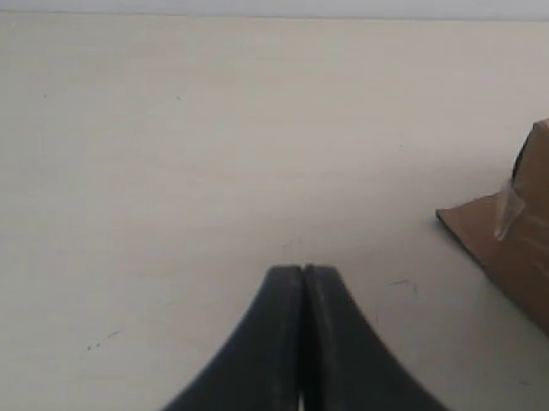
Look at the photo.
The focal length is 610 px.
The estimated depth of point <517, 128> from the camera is 47.7 cm.
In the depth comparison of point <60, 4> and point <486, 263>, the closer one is point <486, 263>.
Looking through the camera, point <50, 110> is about 50.7 cm away.
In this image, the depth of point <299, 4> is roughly 64.0 cm.
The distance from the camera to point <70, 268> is 37.1 cm.
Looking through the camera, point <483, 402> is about 29.8 cm away.
